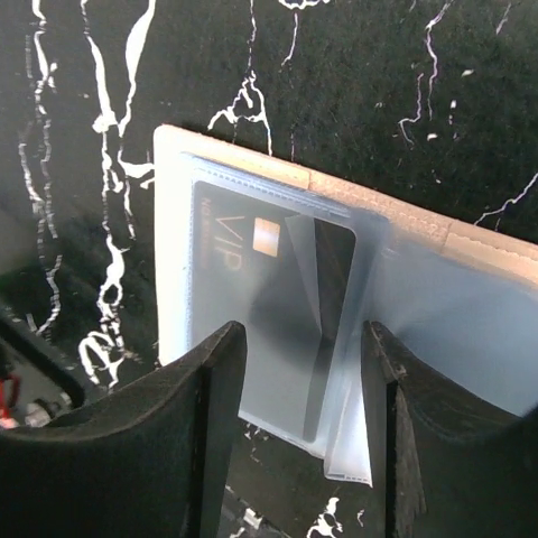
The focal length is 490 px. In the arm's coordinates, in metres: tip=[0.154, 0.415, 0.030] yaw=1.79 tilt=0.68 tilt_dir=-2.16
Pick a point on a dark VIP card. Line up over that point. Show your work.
Dark VIP card: at (274, 254)
Where the gripper would land: (314, 319)
Gap right in the picture ~ -0.014 m
Gap up in the picture ~ 0.020 m
Picture right, in the arm's axes = (cos(yaw), sin(yaw)) = (cos(1.79), sin(1.79)) = (-0.217, 0.976)
Picture up, in the arm's axes = (-sin(yaw), cos(yaw)) = (-0.976, -0.217)
Move = gap right * picture right + gap up * picture up = -0.014 * (-0.217, 0.976) + 0.020 * (-0.976, -0.217) = (-0.016, -0.018) m
Goal = tip + move = (0.154, 0.415) + (-0.016, -0.018) = (0.138, 0.397) m
Length of the move = sqrt((-0.016)**2 + (-0.018)**2) = 0.024 m
Lined up before the move (within 0.02 m)? 0.024 >= 0.02, so no
